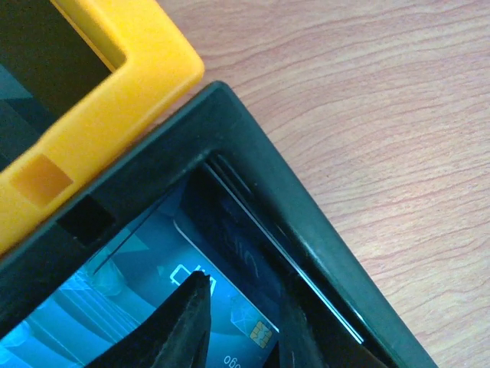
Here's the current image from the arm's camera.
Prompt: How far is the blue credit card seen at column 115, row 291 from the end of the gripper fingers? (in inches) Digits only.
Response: 2.3

